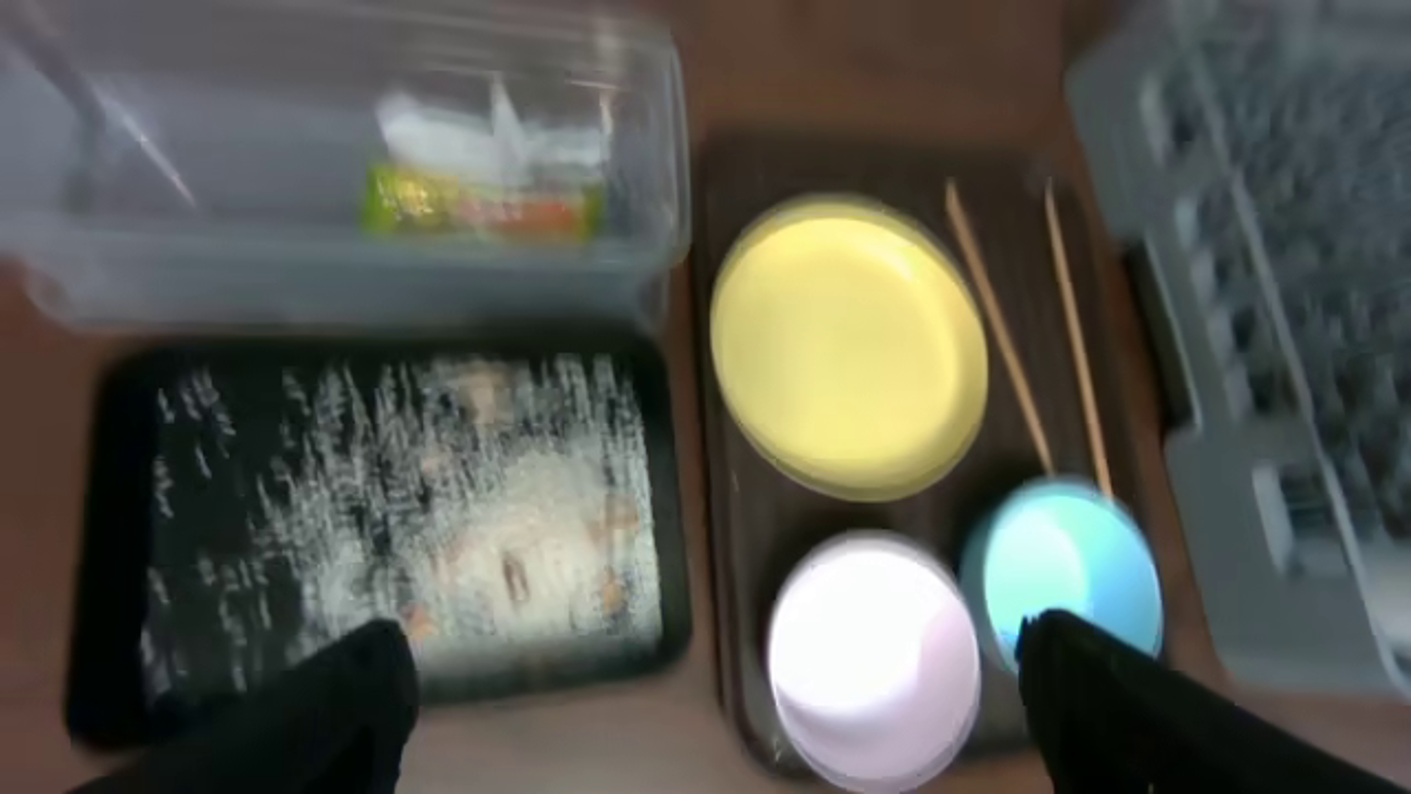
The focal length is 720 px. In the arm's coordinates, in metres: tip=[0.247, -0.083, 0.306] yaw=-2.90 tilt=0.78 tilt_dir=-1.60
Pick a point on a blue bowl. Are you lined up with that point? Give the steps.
Blue bowl: at (1054, 554)
Spot straight below the gripper: (558, 619)
Error right in the picture ≈ 0.309 m
Error up in the picture ≈ 0.040 m
Picture right, in the arm's axes = (cos(yaw), sin(yaw)) = (cos(-2.90), sin(-2.90)) = (-0.971, -0.239)
Picture up, in the arm's axes = (-sin(yaw), cos(yaw)) = (0.239, -0.971)
Move = error right · picture right + error up · picture up = 0.309 · (-0.971, -0.239) + 0.040 · (0.239, -0.971) = (-0.290, -0.113) m
New position = tip + move = (0.247, -0.083) + (-0.290, -0.113) = (-0.043, -0.196) m
Distance to move = √((-0.290)² + (-0.113)²) = 0.311 m
Lined up (within 0.02 m)? 0.311 ≥ 0.02, so no
